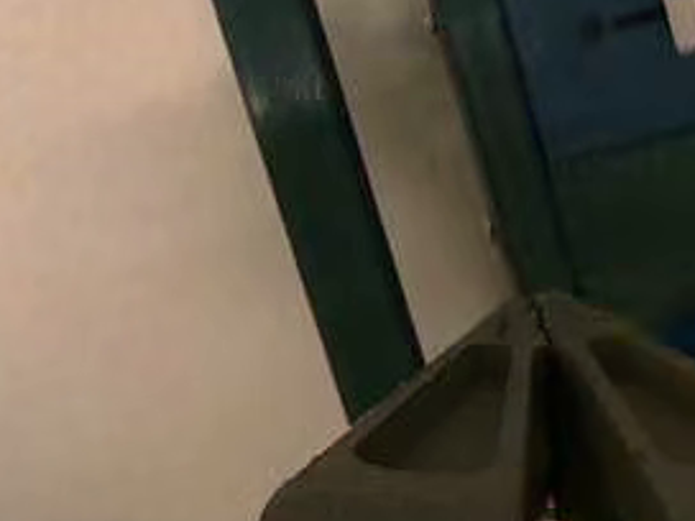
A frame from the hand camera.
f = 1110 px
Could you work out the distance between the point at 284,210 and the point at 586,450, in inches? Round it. approx 4 inches
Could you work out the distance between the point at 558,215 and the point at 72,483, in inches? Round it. approx 7 inches
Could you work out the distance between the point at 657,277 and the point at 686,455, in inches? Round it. approx 4 inches
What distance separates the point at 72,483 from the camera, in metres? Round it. The point at 72,483 sits about 0.31 metres away.
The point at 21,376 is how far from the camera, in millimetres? About 299 millimetres.
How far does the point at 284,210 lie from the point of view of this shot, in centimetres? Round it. About 20 centimetres.
